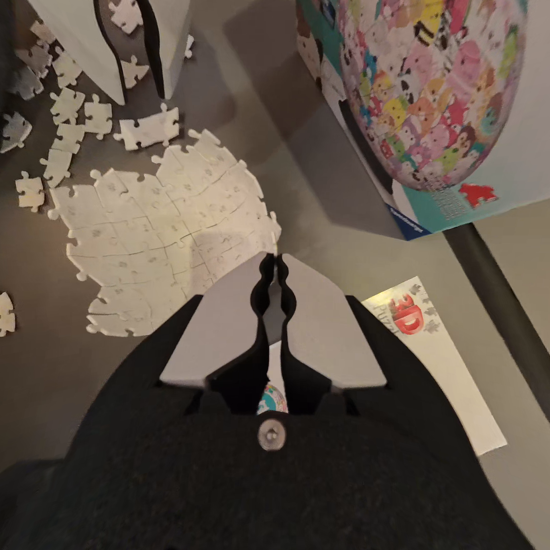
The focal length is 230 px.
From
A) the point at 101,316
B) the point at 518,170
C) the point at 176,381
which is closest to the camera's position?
the point at 176,381

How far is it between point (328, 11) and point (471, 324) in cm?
23.9

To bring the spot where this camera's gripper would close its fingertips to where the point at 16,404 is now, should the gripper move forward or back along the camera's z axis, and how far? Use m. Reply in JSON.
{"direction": "forward", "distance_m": 0.092}

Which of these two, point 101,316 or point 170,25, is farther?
point 101,316

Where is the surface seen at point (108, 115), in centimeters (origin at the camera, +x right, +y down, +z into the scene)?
(-15.9, -15.2, 22.0)

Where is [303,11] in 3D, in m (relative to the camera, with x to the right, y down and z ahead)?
(0.020, -0.184, 0.161)

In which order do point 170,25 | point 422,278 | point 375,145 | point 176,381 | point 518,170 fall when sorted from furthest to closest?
point 422,278 > point 375,145 > point 170,25 > point 518,170 > point 176,381

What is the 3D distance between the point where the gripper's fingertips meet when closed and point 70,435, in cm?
27.7

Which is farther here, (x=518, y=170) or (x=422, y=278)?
(x=422, y=278)

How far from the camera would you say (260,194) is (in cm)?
14.6

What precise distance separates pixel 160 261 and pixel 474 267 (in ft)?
0.812

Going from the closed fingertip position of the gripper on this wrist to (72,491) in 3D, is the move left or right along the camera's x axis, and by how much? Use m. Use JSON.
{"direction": "left", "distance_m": 0.038}

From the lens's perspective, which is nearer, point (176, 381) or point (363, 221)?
point (176, 381)

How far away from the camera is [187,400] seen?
0.059 meters

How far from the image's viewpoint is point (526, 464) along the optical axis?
18.1 centimetres

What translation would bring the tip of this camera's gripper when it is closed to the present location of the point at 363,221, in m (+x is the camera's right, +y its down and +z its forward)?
(0.076, -0.035, 0.053)

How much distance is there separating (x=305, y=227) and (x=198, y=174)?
94 millimetres

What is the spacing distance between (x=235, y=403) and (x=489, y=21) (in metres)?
0.249

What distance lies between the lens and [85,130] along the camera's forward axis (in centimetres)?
22.3

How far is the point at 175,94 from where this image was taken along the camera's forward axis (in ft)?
0.705

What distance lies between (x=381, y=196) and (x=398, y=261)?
0.057 metres

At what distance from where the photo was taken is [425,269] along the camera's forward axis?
0.190 metres

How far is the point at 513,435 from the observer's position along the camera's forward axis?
182 mm

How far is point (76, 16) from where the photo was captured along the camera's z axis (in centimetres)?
9.2

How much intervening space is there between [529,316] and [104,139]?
1.316ft

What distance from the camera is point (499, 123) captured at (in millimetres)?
83

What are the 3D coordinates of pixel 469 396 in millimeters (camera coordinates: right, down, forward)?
(157, 98, 186)
